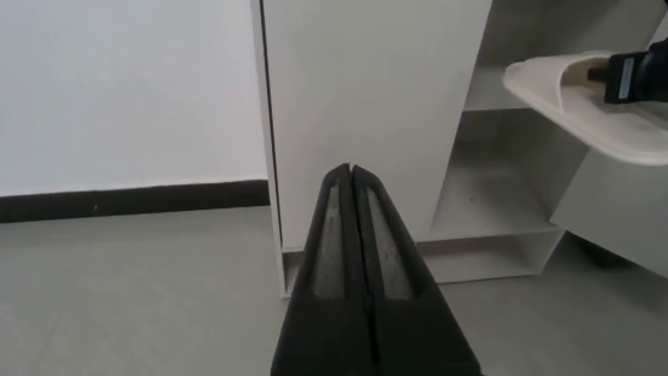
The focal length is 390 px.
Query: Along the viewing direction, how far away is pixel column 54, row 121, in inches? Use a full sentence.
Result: The distance between the lens and pixel column 54, row 121 is 30.2 in.
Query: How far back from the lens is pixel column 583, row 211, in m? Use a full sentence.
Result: Pixel column 583, row 211 has a depth from the camera of 0.725 m.
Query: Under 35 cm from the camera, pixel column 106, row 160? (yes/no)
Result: no
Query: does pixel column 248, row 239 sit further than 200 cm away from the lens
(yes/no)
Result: no
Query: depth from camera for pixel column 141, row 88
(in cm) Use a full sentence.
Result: In this image, the depth of pixel column 141, row 88 is roughly 76.0 cm.
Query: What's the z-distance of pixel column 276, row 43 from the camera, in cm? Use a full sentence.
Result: From the lens, pixel column 276, row 43 is about 46.1 cm away.
